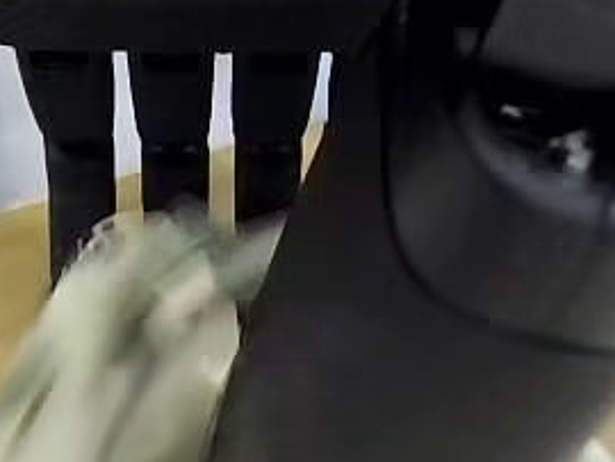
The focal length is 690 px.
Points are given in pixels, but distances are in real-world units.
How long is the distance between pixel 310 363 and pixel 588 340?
0.027 m

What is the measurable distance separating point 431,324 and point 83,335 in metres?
0.060

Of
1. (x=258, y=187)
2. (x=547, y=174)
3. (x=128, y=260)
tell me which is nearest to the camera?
(x=547, y=174)

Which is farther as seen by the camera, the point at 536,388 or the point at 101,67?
the point at 101,67

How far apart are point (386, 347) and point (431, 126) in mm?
23

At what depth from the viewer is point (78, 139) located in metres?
0.138

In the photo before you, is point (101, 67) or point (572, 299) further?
point (101, 67)

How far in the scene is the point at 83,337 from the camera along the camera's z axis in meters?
0.104

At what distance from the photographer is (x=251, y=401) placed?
8.8 centimetres

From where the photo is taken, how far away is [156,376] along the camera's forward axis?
105 millimetres

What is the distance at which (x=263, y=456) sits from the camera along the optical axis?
89 millimetres

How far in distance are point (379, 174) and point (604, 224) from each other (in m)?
0.018

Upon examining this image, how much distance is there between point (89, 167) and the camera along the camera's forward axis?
144 mm

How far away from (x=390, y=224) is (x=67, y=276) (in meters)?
0.065

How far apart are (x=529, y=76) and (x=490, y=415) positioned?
0.032 metres

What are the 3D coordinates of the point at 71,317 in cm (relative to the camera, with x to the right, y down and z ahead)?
(-3.6, 1.3, 10.4)

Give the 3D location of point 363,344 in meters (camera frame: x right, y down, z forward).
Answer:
(0.005, 0.011, 0.069)

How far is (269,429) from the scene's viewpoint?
0.086m

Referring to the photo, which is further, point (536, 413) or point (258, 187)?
point (258, 187)

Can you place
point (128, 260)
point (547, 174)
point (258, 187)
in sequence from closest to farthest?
point (547, 174) < point (128, 260) < point (258, 187)

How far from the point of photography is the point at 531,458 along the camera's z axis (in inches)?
2.95

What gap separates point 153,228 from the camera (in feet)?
0.342

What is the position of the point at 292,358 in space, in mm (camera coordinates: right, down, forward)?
(-2, 14, 78)
